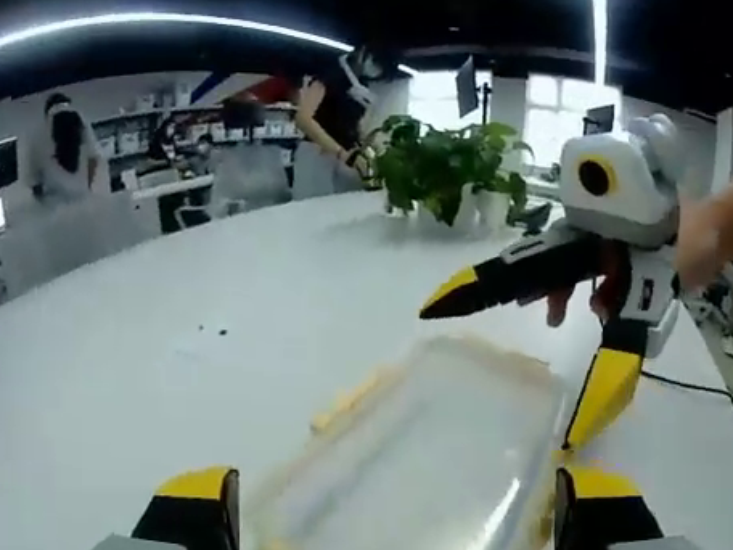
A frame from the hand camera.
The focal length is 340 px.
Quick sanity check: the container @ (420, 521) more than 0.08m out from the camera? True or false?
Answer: true
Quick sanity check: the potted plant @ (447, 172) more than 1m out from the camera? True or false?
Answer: false
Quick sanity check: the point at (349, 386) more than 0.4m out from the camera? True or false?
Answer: false
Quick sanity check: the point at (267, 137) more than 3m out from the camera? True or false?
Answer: true
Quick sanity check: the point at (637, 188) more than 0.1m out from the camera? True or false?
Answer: true
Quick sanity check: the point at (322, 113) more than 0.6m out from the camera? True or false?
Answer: true
